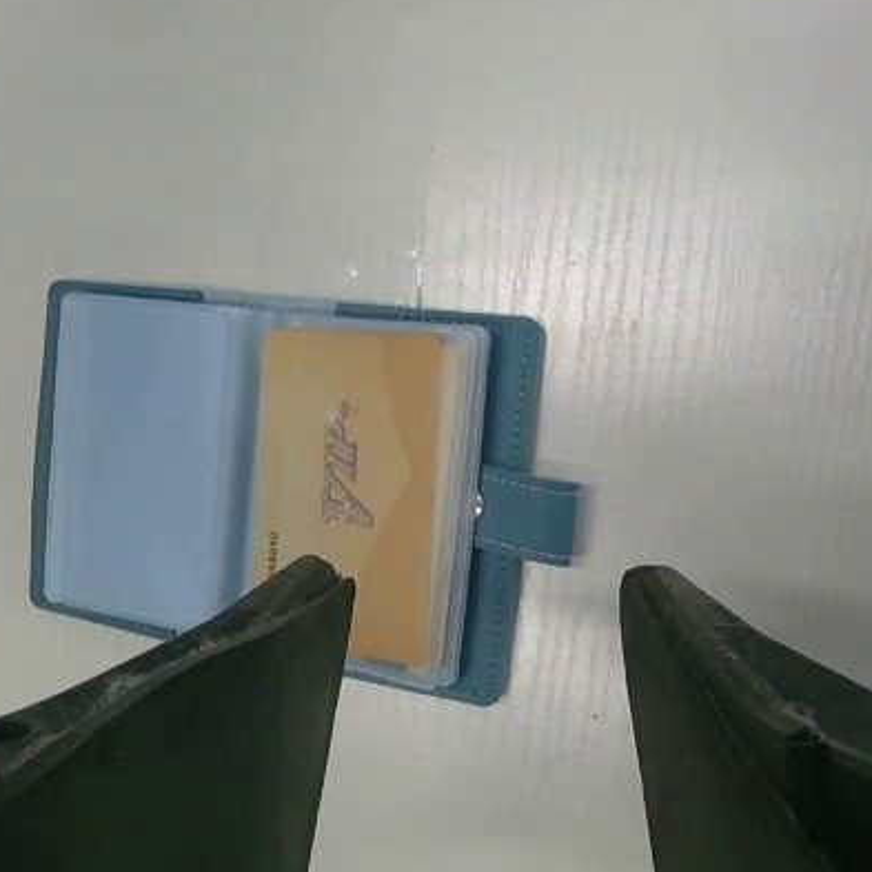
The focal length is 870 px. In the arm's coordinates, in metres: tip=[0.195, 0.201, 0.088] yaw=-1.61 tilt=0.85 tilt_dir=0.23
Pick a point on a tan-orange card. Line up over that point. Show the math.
Tan-orange card: at (347, 436)
Going straight down, the gripper lands at: (574, 531)
Gap right in the image ≈ -0.061 m
Gap up in the image ≈ 0.024 m
Image right, in the arm's axes = (cos(yaw), sin(yaw)) = (cos(-1.61), sin(-1.61)) = (-0.039, -0.999)
Image up, in the arm's axes = (-sin(yaw), cos(yaw)) = (0.999, -0.039)
Move = gap right × image right + gap up × image up = -0.061 × (-0.039, -0.999) + 0.024 × (0.999, -0.039) = (0.026, 0.060) m
New position = tip + move = (0.195, 0.201) + (0.026, 0.060) = (0.221, 0.261) m
Distance to move = √(0.026² + 0.060²) = 0.065 m
Lined up before the move (within 0.02 m)? 0.065 ≥ 0.02, so no
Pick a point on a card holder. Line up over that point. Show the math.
Card holder: at (138, 513)
Going straight down, the gripper lands at: (574, 531)
Gap right in the image ≈ -0.130 m
Gap up in the image ≈ 0.000 m
Image right, in the arm's axes = (cos(yaw), sin(yaw)) = (cos(-1.61), sin(-1.61)) = (-0.039, -0.999)
Image up, in the arm's axes = (-sin(yaw), cos(yaw)) = (0.999, -0.039)
Move = gap right × image right + gap up × image up = -0.130 × (-0.039, -0.999) + 0.000 × (0.999, -0.039) = (0.005, 0.130) m
New position = tip + move = (0.195, 0.201) + (0.005, 0.130) = (0.200, 0.331) m
Distance to move = √(0.005² + 0.130²) = 0.130 m
Lined up before the move (within 0.02 m)? 0.130 ≥ 0.02, so no
